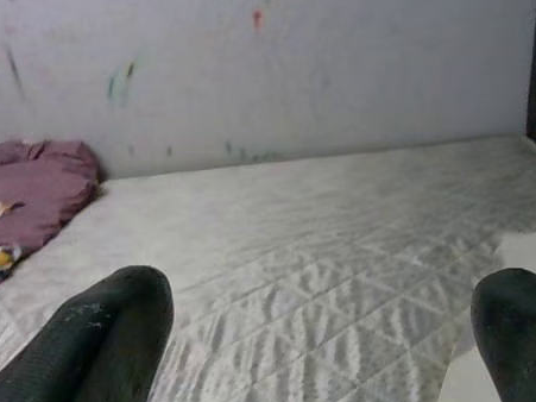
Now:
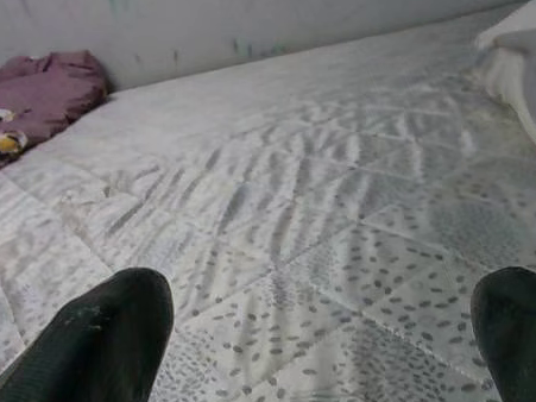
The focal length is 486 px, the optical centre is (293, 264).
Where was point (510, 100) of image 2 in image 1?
hidden
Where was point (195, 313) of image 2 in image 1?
out of view
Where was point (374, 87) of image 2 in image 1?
[367, 246]
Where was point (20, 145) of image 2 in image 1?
[14, 259]
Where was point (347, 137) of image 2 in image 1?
[345, 327]
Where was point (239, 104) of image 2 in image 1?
[236, 239]
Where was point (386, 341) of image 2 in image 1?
out of view
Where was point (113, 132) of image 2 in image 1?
[110, 256]
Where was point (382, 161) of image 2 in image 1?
[379, 377]
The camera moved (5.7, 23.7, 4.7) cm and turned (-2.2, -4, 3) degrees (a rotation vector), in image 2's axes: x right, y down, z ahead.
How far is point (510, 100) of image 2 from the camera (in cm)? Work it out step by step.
In image 1: hidden, so can't triangulate
Depth by eye ≈ 54.6 cm
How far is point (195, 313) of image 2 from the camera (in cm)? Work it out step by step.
In image 1: out of view, so can't triangulate
Depth by eye ≈ 38.7 cm
